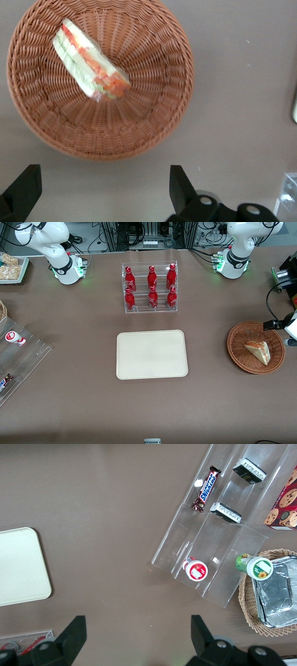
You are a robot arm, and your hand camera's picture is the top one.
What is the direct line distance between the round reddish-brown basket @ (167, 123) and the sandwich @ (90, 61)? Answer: 170 mm.
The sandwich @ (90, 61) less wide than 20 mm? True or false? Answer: False.
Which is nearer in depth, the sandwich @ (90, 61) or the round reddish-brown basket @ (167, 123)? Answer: The sandwich.
